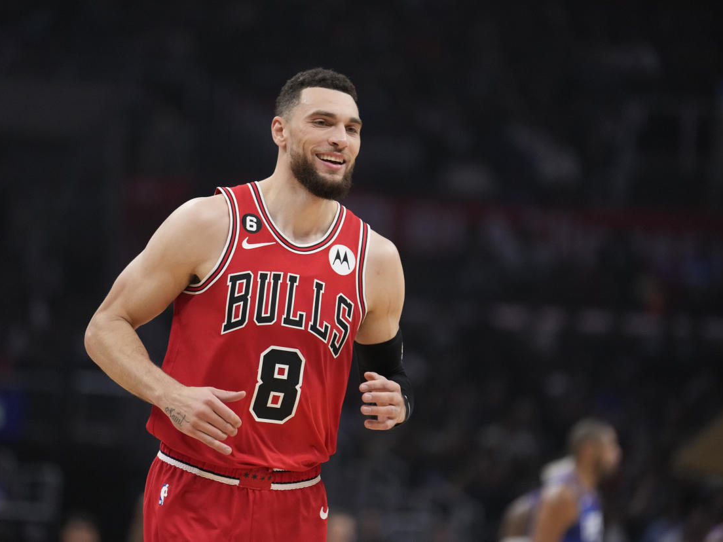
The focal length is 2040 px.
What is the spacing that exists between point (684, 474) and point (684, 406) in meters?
20.0

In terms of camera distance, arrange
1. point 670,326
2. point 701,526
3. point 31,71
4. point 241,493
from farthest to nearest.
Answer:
point 31,71, point 670,326, point 701,526, point 241,493

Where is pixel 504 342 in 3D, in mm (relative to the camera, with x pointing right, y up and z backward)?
(2142, -1064, -30573)

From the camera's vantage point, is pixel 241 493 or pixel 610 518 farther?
pixel 610 518

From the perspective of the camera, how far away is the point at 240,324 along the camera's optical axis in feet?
21.5

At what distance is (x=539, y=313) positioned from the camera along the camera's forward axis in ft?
103

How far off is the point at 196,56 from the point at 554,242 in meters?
9.32

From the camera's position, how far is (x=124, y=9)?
132 feet

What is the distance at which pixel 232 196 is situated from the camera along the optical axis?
6.92 metres

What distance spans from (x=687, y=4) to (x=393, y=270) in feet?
121

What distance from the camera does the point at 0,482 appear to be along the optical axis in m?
22.3

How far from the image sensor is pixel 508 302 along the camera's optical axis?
31.8 metres

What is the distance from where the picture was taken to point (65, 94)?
36.3 m

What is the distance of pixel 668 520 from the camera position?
77.7 feet

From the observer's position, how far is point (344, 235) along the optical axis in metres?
7.11

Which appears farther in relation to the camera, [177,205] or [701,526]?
[177,205]

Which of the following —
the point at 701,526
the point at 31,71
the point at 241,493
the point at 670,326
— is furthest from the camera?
the point at 31,71

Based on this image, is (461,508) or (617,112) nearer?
(461,508)

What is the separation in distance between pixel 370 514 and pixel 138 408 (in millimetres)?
3651

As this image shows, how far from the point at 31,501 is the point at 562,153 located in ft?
61.0

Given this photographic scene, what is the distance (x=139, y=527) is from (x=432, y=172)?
2235 centimetres

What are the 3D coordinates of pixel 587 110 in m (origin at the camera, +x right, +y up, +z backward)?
(4.32, 3.05, -38.96)

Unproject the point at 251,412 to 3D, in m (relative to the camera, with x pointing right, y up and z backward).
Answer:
(-0.35, -0.45, -6.52)
